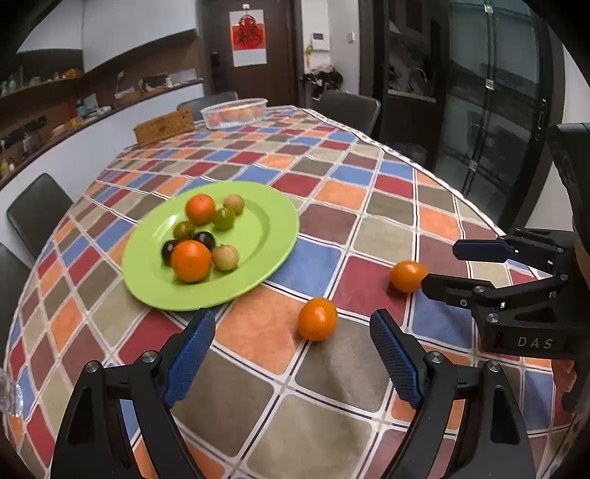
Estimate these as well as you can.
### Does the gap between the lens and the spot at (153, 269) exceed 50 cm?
no

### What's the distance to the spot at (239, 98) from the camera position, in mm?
1889 mm

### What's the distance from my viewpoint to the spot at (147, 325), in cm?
17.8 cm

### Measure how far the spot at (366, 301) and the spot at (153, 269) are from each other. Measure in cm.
22.4 cm

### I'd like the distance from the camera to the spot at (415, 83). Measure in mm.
1896 mm

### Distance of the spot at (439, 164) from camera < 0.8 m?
no

